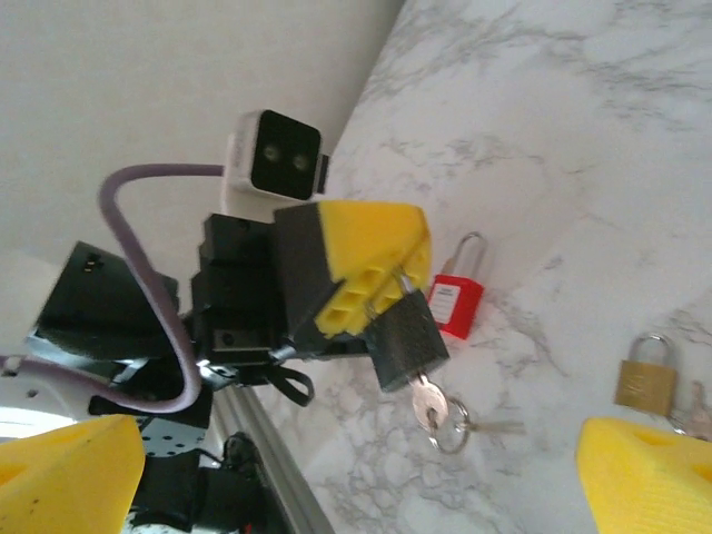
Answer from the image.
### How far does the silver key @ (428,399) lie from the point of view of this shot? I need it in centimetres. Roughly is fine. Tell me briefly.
Looks like 16 cm.

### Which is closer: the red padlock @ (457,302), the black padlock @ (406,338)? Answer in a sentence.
That's the black padlock.

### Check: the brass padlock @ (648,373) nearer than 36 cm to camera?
Yes.

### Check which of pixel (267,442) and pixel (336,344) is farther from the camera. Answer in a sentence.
It would be pixel (267,442).

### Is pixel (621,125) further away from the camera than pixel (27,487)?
Yes.

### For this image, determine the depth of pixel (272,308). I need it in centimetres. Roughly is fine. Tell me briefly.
20 cm or so.

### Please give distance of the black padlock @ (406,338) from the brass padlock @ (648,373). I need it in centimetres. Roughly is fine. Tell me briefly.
About 14 cm, straight-line.

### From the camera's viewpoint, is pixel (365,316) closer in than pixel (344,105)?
Yes.

